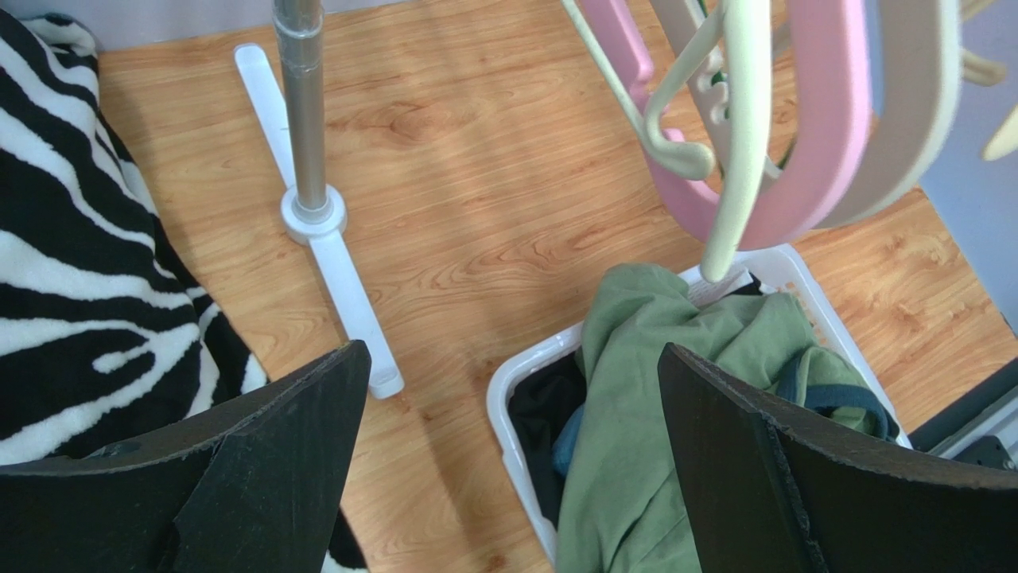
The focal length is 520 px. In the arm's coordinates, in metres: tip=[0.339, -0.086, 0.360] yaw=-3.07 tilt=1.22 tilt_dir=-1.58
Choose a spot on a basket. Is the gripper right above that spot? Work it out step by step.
Basket: pixel (500, 415)
Going straight down, the gripper lands at: (427, 434)
Offset right in the picture ≈ 0.047 m
Offset up in the picture ≈ 0.009 m
Picture right, in the arm's axes = (cos(yaw), sin(yaw)) = (cos(-3.07), sin(-3.07)) = (-0.997, -0.072)
Picture up, in the arm's axes = (-sin(yaw), cos(yaw)) = (0.072, -0.997)
Move = offset right · picture right + offset up · picture up = 0.047 · (-0.997, -0.072) + 0.009 · (0.072, -0.997) = (-0.046, -0.012) m
Goal = tip + move = (0.339, -0.086) + (-0.046, -0.012) = (0.293, -0.098) m
Length of the move = √((-0.046)² + (-0.012)²) = 0.048 m
Lined up (within 0.02 m)? 0.048 ≥ 0.02, so no
